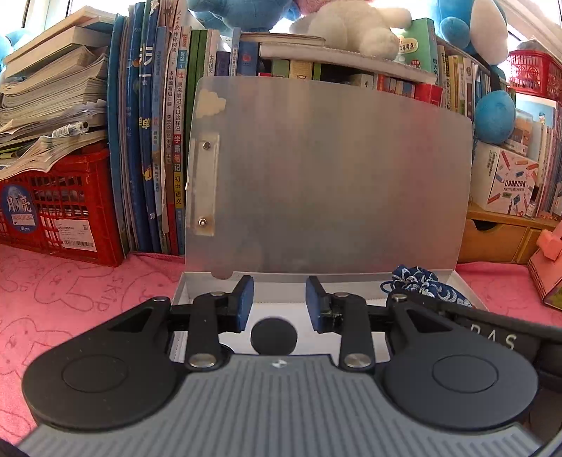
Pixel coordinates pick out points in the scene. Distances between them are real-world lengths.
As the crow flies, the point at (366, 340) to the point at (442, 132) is 11 in.
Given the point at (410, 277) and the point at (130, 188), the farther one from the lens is the point at (130, 188).
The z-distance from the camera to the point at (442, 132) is 10 in.
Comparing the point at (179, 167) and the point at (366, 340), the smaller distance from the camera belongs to the point at (366, 340).
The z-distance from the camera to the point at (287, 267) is 11 in.
